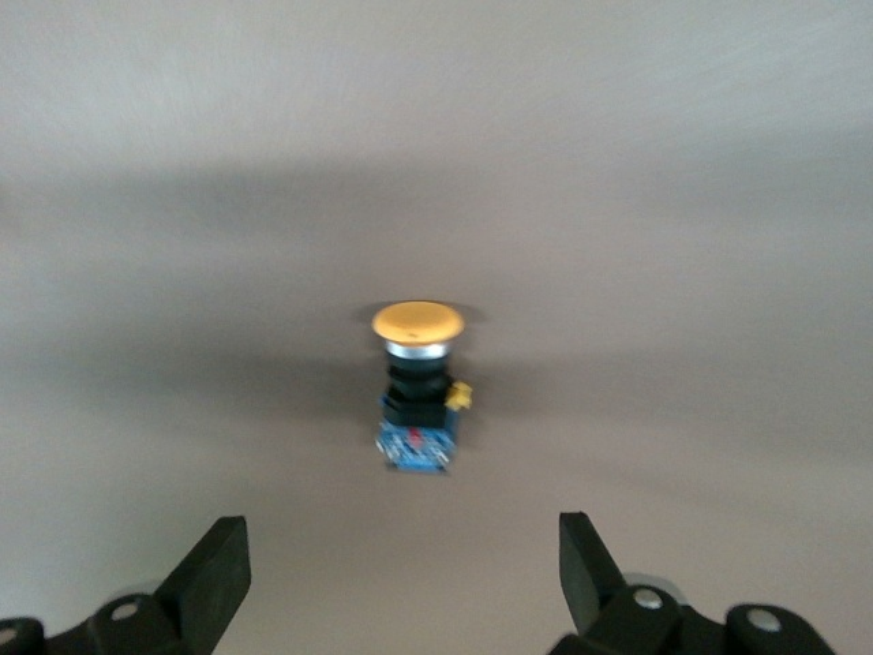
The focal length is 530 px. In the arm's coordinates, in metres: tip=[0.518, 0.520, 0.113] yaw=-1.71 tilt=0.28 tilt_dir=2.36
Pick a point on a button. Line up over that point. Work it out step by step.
Button: pixel (415, 390)
Where the gripper would land: (452, 377)
Offset right in the picture ≈ -0.016 m
Offset up in the picture ≈ -0.002 m
Picture right, in the arm's axes = (cos(yaw), sin(yaw)) = (cos(-1.71), sin(-1.71)) = (-0.139, -0.990)
Picture up, in the arm's axes = (-sin(yaw), cos(yaw)) = (0.990, -0.139)
Move = offset right * picture right + offset up * picture up = -0.016 * (-0.139, -0.990) + (-0.002) * (0.990, -0.139) = (0.000, 0.016) m
New position = tip + move = (0.518, 0.520) + (0.000, 0.016) = (0.518, 0.536) m
Distance to move = sqrt(0.000^2 + 0.016^2) = 0.016 m
Already lined up (within 0.02 m)? 0.016 < 0.02, so yes
